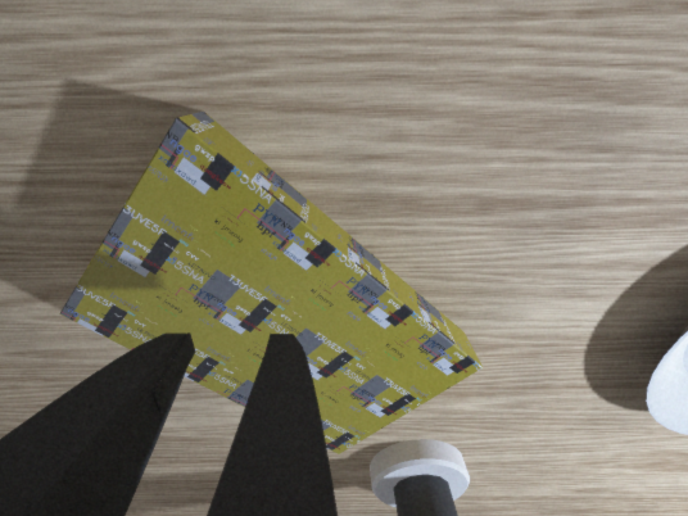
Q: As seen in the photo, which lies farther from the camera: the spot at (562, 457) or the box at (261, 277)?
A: Between the spot at (562, 457) and the box at (261, 277), the object deeper in the scene is the spot at (562, 457).
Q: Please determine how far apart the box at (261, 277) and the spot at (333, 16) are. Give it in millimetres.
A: The distance of the box at (261, 277) from the spot at (333, 16) is about 117 mm.
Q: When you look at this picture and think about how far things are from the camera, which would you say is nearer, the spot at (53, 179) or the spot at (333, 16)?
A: Looking at the spot at (53, 179) and the spot at (333, 16), the camera sits closer to the spot at (333, 16).
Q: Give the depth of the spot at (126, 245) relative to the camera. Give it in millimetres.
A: The spot at (126, 245) lies at roughly 140 mm from the camera.
